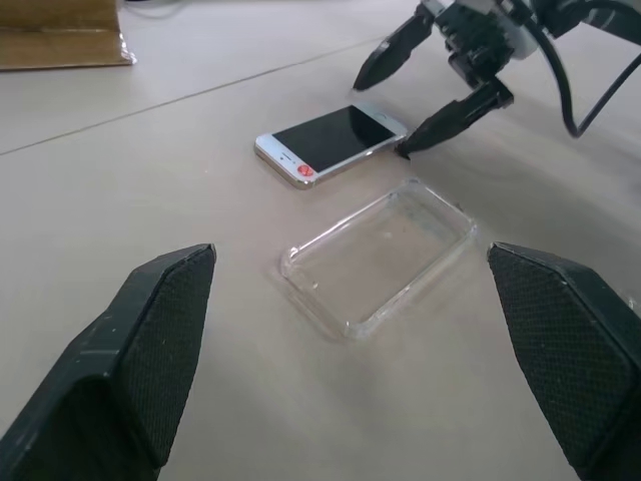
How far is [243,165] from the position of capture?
26.1 cm

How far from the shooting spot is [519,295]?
86 millimetres

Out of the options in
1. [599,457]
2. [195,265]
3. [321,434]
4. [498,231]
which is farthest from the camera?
[498,231]

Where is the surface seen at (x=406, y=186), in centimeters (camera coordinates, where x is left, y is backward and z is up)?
(-6.0, -27.7, 3.8)

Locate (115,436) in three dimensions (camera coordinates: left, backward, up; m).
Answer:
(0.031, -0.058, -0.029)

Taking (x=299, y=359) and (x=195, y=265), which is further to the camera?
(x=299, y=359)

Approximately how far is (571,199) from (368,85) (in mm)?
186

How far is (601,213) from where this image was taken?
0.951 feet

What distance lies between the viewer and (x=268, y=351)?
181 mm

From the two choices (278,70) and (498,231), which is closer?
(498,231)

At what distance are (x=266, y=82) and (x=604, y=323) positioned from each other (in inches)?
12.80

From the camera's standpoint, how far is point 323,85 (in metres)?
0.346

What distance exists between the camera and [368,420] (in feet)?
0.547

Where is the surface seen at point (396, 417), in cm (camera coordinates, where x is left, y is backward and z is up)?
(-3.3, -17.0, -7.6)

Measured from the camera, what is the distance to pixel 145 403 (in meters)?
0.062

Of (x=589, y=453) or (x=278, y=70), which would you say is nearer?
(x=589, y=453)

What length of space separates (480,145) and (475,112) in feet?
0.216

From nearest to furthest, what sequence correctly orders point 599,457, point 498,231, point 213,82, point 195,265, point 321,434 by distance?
1. point 599,457
2. point 195,265
3. point 321,434
4. point 498,231
5. point 213,82

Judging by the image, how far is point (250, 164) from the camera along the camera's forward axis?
263 mm

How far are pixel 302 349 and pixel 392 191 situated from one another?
0.134m

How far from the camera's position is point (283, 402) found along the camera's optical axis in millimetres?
164

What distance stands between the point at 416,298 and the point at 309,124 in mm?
159

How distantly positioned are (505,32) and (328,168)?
0.468 ft
